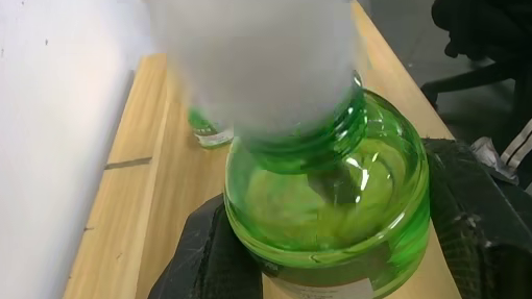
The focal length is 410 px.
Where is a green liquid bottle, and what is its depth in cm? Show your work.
Location: (366, 169)
Edges: (246, 245), (427, 164)
Apparent span = √((427 − 246)² + (245 − 164)²) = 198 px
True span ≈ 3.8 cm
Distance from the camera = focal length × true span ÷ apparent span = 410 × 3.8 ÷ 198 = 7.9 cm
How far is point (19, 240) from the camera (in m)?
0.287
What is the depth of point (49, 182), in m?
0.329
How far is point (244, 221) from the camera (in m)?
0.079
